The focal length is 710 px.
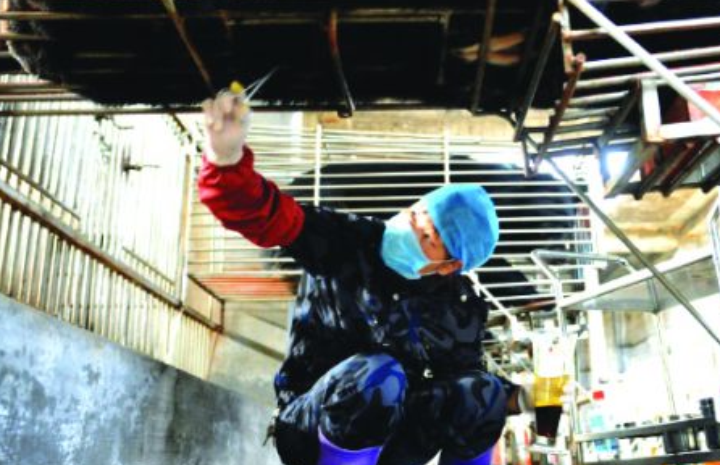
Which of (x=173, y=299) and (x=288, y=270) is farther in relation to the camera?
(x=288, y=270)

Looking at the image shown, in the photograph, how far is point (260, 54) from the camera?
68.3 inches

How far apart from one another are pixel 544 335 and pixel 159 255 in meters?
2.08

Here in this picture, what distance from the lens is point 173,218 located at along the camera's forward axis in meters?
3.85

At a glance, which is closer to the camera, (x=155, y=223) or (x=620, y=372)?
(x=155, y=223)

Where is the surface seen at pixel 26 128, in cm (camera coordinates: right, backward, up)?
(-99, -222, 32)

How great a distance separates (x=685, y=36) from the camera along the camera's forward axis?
163 centimetres

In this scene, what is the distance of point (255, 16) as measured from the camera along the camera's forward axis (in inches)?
61.8

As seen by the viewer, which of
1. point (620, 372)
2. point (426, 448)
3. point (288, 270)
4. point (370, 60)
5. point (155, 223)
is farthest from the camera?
point (620, 372)

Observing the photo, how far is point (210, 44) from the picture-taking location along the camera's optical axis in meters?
1.69

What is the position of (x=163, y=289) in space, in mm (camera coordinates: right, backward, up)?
(-951, -3589, -277)

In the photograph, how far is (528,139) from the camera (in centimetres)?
201

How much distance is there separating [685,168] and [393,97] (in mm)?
806

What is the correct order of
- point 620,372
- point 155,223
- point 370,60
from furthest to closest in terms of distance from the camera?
point 620,372
point 155,223
point 370,60

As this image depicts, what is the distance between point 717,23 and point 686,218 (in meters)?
5.68

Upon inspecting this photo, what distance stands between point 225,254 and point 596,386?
2.37 metres

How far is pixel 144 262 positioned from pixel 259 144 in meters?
1.57

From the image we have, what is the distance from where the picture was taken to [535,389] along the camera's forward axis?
3.51 metres

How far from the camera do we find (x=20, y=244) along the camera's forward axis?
2.12 meters

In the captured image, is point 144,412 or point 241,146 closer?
point 241,146

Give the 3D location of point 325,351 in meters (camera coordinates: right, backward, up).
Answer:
(-0.09, -2.01, -0.33)

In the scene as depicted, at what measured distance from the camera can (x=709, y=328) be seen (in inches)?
79.2

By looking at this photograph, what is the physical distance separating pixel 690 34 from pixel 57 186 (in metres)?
1.99
